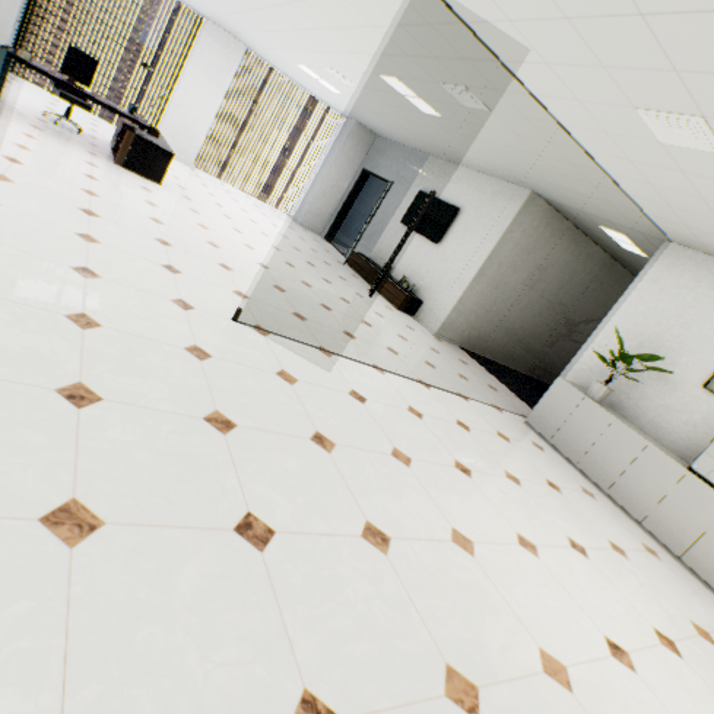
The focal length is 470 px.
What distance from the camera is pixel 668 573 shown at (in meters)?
4.68

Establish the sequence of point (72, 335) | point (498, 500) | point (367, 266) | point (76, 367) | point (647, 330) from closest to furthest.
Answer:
point (76, 367)
point (72, 335)
point (498, 500)
point (647, 330)
point (367, 266)

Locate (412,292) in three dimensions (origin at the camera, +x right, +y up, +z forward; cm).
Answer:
(110, 134, 951)

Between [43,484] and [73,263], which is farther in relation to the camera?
[73,263]

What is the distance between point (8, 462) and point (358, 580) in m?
1.54

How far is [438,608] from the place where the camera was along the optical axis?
2.40 m

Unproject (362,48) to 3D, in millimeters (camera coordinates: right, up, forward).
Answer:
(64, 3841, 5540)

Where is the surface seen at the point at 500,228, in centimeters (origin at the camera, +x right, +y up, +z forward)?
(249, 229, 825)

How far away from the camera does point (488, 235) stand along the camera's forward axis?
840 centimetres

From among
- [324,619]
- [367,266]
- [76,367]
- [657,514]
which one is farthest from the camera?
[367,266]

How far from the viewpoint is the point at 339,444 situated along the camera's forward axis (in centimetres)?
323

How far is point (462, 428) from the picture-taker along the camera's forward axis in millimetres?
4991

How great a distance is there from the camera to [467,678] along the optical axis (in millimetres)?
2135

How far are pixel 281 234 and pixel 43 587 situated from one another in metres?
8.64

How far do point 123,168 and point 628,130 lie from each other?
21.7ft

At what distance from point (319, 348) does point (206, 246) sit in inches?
86.2

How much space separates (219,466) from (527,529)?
2.55 metres

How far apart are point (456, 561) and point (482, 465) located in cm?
168

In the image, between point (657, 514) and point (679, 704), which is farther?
point (657, 514)

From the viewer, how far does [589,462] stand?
234 inches

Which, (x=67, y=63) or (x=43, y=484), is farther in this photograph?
(x=67, y=63)

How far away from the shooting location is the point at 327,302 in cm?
651

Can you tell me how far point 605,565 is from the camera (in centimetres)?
400
